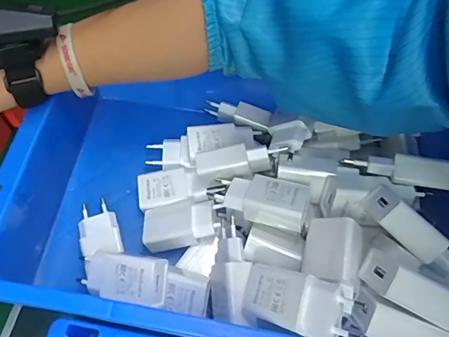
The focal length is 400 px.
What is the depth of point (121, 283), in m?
0.309
